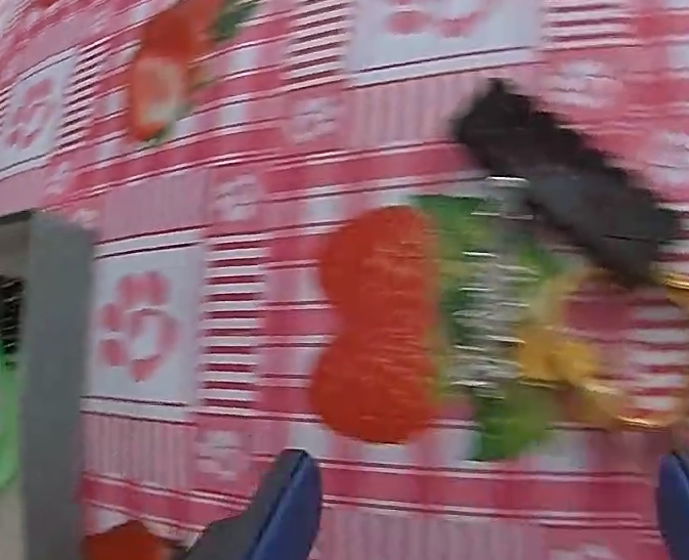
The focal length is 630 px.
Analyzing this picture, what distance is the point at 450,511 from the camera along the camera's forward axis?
7.12 inches

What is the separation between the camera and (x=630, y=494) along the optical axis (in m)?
0.157

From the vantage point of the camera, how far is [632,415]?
16.0 cm

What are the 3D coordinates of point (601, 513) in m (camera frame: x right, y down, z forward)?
(0.071, 0.067, 0.160)

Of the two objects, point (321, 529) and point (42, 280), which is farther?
point (42, 280)

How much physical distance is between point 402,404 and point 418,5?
147mm

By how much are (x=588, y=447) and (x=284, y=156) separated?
150 mm

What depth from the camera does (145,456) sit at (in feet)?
0.787

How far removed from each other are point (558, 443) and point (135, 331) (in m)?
0.173

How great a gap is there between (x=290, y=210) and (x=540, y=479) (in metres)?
0.127

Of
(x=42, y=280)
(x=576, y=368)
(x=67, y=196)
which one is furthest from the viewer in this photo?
(x=67, y=196)

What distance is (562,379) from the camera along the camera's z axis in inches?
6.61

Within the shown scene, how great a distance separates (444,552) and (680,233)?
0.119 metres

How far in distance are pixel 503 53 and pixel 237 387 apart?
151mm

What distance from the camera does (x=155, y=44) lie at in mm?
292

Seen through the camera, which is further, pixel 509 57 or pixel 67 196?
pixel 67 196

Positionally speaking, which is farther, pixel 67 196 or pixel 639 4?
pixel 67 196

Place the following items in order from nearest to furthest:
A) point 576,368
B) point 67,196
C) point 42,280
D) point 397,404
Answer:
point 576,368
point 397,404
point 42,280
point 67,196

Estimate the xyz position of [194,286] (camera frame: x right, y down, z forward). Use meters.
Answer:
(-0.060, 0.002, 0.243)

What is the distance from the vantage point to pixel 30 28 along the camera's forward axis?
371 millimetres

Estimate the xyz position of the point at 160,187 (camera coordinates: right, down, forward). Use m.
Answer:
(-0.081, -0.039, 0.264)

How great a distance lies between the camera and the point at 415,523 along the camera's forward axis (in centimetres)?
18.5

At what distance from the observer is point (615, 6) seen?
0.188 m
